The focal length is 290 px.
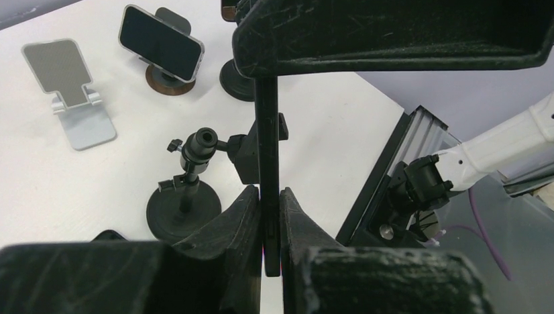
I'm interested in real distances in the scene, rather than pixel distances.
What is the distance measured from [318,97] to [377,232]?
32.3cm

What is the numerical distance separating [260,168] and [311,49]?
49 millimetres

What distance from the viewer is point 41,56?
39.8 centimetres

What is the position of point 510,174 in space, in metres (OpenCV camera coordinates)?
(0.592, 0.045, 0.720)

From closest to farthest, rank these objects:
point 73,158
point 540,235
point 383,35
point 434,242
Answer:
point 383,35, point 73,158, point 434,242, point 540,235

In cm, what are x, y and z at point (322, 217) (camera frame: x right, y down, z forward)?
(8.4, 11.0, 53.1)

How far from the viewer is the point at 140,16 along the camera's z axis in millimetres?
484

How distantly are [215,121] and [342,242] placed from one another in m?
0.33

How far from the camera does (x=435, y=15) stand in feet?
0.26

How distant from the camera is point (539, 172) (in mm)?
655

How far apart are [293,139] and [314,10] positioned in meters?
0.52

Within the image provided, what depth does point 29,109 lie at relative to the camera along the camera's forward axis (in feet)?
1.54

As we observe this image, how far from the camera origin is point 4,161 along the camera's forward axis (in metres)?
0.42

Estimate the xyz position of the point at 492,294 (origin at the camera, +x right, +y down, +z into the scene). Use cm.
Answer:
(42.6, 27.1, 55.9)

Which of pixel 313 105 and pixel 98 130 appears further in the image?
pixel 313 105

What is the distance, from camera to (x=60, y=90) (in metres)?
0.43

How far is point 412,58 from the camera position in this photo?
0.08 metres

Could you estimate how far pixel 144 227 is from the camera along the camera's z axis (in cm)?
43.6

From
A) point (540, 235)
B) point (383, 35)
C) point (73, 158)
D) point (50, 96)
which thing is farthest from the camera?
point (540, 235)

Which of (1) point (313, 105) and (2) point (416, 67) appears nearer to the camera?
(2) point (416, 67)

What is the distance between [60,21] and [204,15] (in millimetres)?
288

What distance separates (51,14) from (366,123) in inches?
27.10

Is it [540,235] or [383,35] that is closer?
[383,35]
